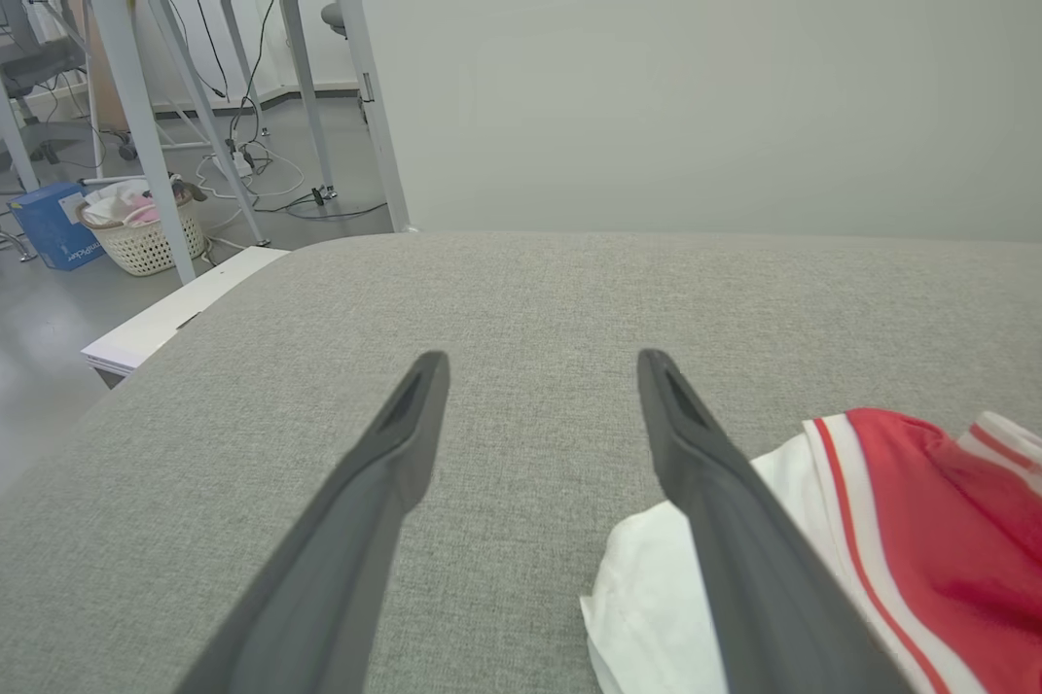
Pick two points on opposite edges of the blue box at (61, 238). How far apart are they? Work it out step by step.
Real size ≈ 21.8 cm
Opposite edges: (42, 187), (73, 268)
Size in the image = √((73 − 42)² + (268 − 187)²) = 87 px
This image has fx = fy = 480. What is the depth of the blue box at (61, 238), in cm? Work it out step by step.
Depth = focal length × real size ÷ size in the image = 480 × 21.8 ÷ 87 = 120.3 cm
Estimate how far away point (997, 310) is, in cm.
27.9
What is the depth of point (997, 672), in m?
0.118
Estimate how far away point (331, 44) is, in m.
2.728
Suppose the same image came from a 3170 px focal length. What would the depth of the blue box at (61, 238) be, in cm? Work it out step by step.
Depth = focal length × real size ÷ size in the image = 3170 × 21.8 ÷ 87 = 794.3 cm
